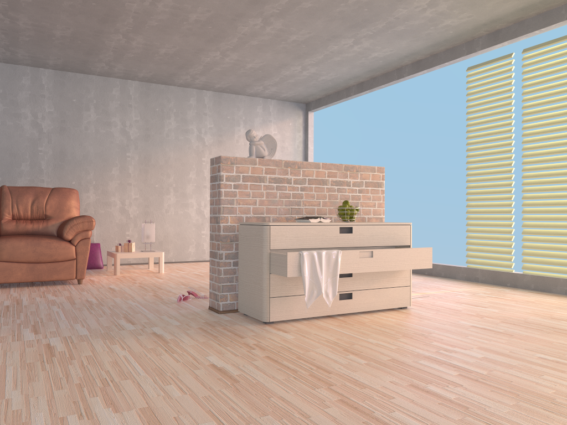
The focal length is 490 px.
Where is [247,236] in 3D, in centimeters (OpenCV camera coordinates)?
(-23, 15, 314)

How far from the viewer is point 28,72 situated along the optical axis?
5983mm

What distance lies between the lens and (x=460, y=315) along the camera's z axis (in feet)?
10.7

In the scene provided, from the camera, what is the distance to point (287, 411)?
1628mm

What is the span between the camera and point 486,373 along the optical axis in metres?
2.04

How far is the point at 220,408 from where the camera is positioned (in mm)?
1652

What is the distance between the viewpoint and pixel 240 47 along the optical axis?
5289 mm

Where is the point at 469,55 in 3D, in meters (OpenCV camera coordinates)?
(1.92, -1.63, 5.07)

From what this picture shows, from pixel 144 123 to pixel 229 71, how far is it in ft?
4.67

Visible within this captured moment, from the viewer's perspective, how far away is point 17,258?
14.3ft

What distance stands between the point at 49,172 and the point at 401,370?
17.7 feet

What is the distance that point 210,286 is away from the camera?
342cm

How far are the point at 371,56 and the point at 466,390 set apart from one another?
4.43 metres

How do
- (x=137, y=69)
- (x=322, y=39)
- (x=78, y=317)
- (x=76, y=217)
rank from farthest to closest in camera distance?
(x=137, y=69) → (x=322, y=39) → (x=76, y=217) → (x=78, y=317)

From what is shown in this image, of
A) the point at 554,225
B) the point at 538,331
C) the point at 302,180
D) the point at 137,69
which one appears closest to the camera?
the point at 538,331

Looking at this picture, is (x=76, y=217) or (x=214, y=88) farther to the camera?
(x=214, y=88)

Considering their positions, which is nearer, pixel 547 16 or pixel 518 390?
pixel 518 390

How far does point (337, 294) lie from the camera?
318cm

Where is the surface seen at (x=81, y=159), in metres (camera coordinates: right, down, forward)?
(-2.58, -0.68, 6.26)

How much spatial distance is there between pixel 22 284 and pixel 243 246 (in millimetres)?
2648

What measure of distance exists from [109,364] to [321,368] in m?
0.92

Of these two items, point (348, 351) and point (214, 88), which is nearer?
point (348, 351)

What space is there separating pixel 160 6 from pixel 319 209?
2288 mm
